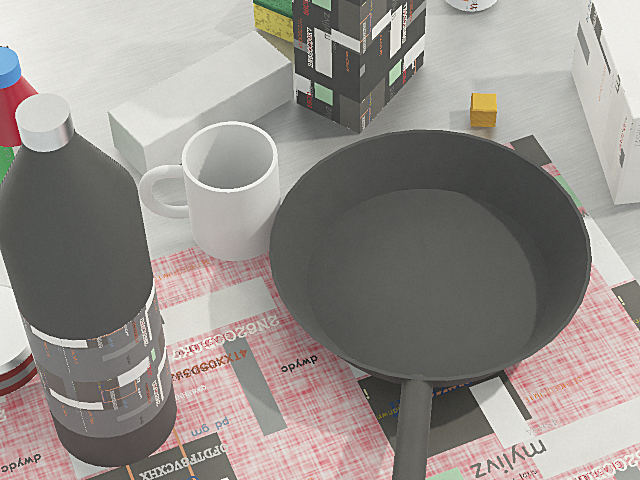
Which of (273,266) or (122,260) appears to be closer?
(122,260)

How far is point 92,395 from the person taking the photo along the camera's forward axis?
3.060 feet

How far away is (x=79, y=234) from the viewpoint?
32.28 inches

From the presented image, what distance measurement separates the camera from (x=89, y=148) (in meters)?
0.82

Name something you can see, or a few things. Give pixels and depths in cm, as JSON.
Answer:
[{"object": "block", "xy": [201, 101], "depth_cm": 117.2}, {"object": "pan", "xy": [429, 264], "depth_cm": 110.8}]

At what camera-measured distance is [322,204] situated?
1.13 metres

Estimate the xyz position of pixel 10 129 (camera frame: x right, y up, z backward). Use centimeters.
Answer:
(-22.9, 8.2, -105.9)

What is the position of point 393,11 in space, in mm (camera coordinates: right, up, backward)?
(59, 184, -1150)

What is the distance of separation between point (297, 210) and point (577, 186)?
0.23 m

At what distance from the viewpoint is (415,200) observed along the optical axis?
114.9cm

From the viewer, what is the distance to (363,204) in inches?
45.18

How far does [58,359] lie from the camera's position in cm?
90.6

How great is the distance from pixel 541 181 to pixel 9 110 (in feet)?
1.34

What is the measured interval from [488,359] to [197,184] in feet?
0.82

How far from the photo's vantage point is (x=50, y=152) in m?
0.80

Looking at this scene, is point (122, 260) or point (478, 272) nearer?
point (122, 260)

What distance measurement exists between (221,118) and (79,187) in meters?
0.38

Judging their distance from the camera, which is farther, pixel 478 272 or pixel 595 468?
pixel 478 272
